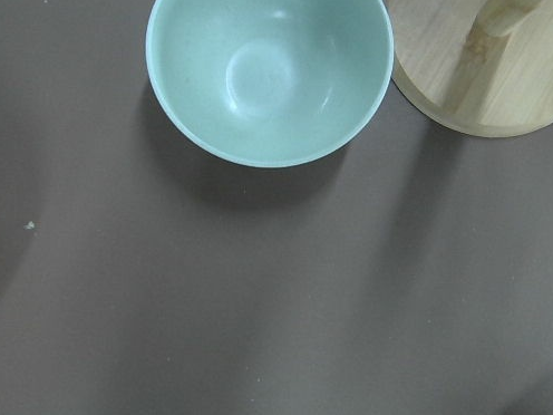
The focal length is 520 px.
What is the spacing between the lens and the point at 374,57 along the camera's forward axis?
0.287 metres

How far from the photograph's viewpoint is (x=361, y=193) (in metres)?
0.328

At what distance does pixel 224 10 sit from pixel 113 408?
25.1 centimetres

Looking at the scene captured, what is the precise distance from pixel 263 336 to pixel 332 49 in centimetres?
18.1

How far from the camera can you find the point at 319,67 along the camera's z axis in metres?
0.320

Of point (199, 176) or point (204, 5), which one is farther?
point (199, 176)

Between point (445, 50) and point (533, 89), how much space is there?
61 millimetres

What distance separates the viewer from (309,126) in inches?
12.06

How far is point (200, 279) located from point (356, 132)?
5.22 inches

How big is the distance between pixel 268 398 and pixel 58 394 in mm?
126

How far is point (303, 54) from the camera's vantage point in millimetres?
324

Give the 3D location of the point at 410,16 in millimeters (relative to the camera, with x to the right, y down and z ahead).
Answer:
(87, -123, 327)

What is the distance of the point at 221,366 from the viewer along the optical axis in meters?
0.318

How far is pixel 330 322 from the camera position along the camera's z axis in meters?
0.322

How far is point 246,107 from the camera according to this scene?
323 mm

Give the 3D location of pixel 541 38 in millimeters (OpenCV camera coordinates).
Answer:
(171, -109, 328)

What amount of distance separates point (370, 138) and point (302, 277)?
0.323ft

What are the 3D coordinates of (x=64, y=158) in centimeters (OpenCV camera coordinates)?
(-13.4, -3.1, 32.5)

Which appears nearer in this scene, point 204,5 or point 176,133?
point 204,5

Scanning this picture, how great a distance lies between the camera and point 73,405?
314 mm

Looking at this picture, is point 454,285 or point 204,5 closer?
point 204,5
